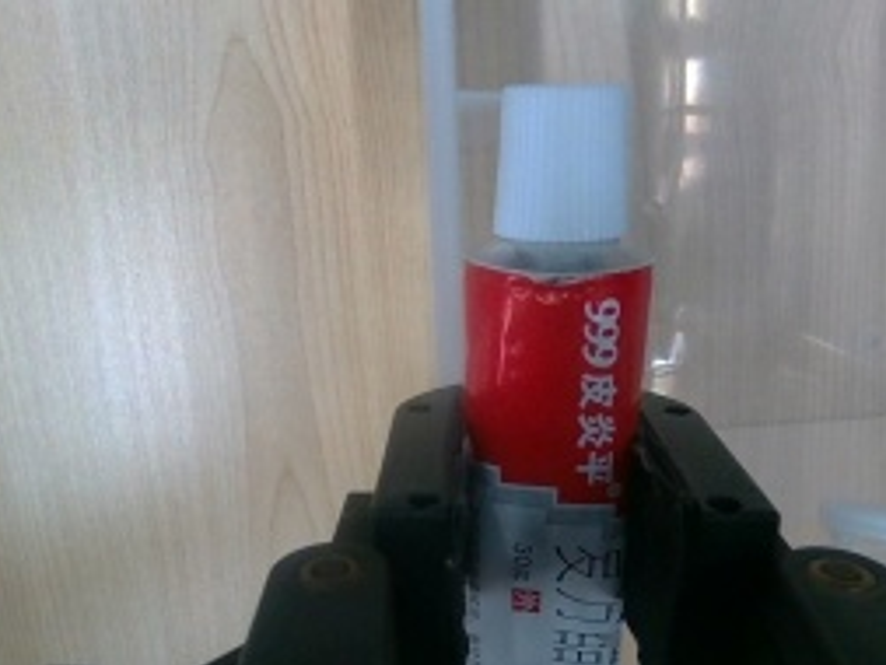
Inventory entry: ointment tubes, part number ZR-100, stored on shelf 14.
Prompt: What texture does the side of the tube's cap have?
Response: Fine vertical ridges

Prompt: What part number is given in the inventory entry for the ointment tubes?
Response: ZR-100

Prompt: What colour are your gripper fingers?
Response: Black

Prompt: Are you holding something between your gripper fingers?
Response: Yes, you are.

